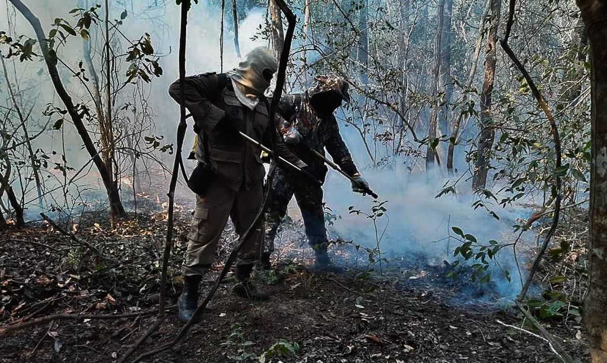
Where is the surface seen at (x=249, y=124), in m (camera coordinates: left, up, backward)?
(0.41, 0.44, -2.94)

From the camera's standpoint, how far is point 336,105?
153 inches

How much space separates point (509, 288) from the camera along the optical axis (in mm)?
3605

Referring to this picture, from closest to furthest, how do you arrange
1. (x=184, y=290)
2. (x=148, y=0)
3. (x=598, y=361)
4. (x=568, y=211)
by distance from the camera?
(x=598, y=361)
(x=184, y=290)
(x=568, y=211)
(x=148, y=0)

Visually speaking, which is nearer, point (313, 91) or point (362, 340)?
point (362, 340)

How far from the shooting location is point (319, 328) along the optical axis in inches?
109

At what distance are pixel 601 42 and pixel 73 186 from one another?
9.83 metres

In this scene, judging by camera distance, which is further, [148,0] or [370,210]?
[148,0]

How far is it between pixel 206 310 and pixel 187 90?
5.43 feet

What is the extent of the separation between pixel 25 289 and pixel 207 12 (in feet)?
33.7

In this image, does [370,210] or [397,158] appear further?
[397,158]

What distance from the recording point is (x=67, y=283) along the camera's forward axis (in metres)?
3.10

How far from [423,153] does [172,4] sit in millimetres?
8460

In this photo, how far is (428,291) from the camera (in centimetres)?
369

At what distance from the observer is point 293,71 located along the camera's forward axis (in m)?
7.20

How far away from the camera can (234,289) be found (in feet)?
10.4

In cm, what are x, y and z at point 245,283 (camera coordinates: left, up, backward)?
(48, -84, -315)

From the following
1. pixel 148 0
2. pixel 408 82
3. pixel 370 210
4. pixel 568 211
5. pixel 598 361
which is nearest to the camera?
pixel 598 361

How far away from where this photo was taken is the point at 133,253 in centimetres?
388

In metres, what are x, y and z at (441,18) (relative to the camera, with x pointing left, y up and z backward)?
(-4.77, 5.65, -13.30)

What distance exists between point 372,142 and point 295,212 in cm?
644

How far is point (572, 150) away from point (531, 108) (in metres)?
3.86

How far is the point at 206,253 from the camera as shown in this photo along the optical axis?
111 inches
